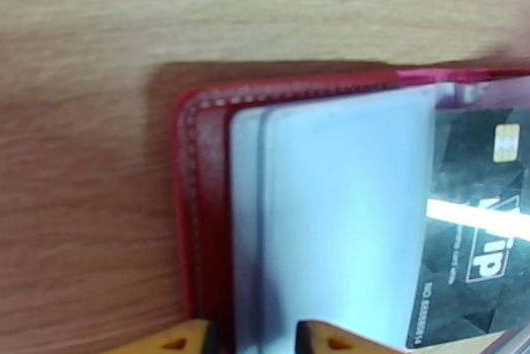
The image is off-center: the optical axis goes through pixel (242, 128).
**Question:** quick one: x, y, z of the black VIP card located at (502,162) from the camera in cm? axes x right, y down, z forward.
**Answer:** (7.5, 1.0, 10.9)

